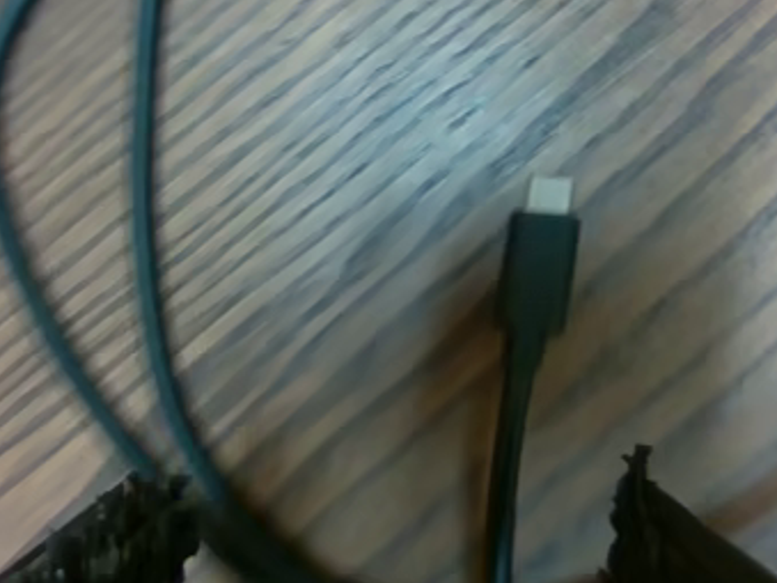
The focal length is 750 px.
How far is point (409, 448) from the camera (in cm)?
13.5
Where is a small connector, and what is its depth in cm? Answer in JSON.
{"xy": [537, 278], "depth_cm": 12.8}
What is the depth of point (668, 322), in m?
0.130
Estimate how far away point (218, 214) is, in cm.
14.0
